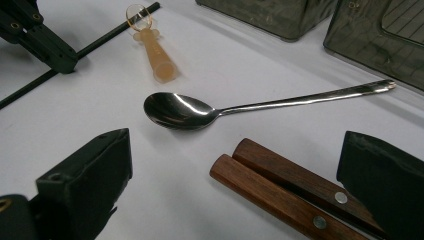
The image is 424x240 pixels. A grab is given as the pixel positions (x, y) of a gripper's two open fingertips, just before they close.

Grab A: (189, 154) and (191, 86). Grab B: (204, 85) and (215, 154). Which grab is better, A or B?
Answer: A

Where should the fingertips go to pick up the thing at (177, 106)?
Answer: [[180, 146], [185, 93]]

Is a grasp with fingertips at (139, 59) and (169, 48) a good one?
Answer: Yes

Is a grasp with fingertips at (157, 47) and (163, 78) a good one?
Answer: No

